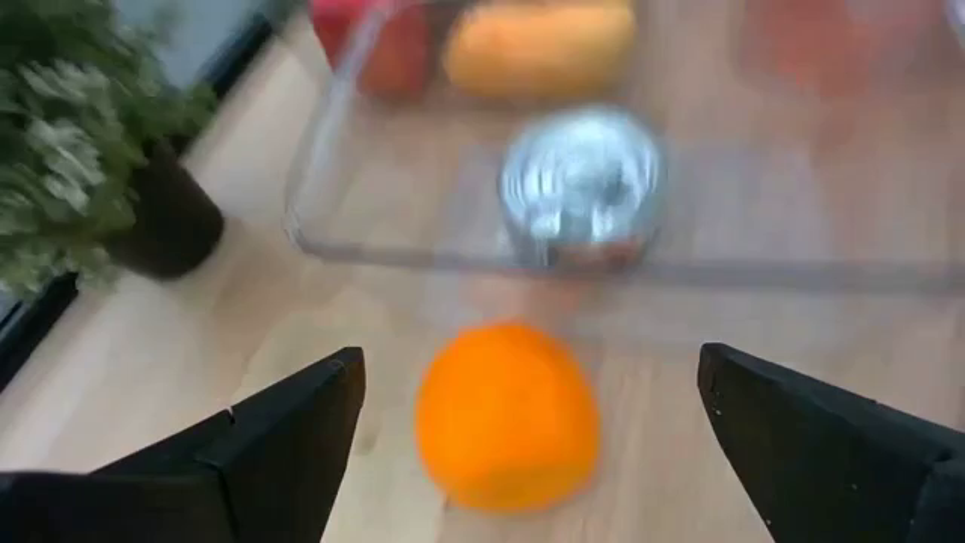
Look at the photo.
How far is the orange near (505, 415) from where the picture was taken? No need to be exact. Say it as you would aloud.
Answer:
Eighteen centimetres.
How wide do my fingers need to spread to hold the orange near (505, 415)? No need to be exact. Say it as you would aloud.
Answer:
Seven centimetres.
